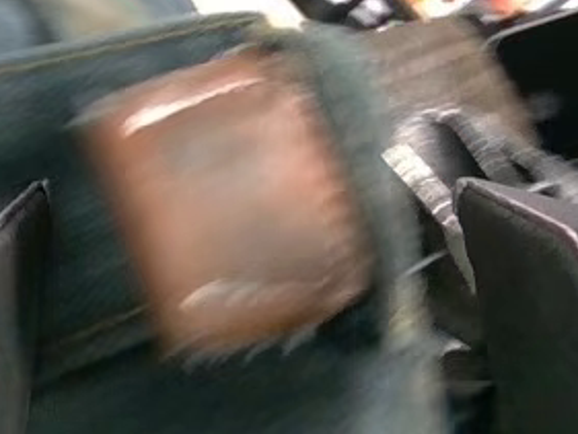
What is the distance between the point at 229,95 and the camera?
102 millimetres

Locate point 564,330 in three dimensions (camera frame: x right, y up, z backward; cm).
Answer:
(2.5, -1.0, -8.0)

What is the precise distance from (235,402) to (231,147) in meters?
0.036

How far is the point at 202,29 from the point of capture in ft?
0.388

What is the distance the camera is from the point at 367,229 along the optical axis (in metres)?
0.109

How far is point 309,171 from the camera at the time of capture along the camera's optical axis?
105 millimetres

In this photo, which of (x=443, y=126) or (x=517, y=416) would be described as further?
(x=443, y=126)

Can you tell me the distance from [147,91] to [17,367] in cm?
3.8

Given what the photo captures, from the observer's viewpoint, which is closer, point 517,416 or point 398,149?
point 517,416

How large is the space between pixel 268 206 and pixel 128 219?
0.018 metres

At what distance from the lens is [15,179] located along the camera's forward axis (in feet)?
0.358

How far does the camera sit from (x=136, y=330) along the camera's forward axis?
0.107 meters

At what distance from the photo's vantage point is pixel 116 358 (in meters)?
0.100

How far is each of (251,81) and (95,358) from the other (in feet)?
0.130

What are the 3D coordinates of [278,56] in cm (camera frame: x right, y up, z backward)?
(-0.2, 2.1, -10.7)

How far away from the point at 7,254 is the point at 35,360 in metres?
0.019

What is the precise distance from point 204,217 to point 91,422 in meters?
0.028

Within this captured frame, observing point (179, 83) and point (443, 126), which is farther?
point (443, 126)

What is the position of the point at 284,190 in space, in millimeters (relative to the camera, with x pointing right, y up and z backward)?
(-1, 3, -103)

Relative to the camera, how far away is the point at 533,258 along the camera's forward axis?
0.086 m

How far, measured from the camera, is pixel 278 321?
102mm
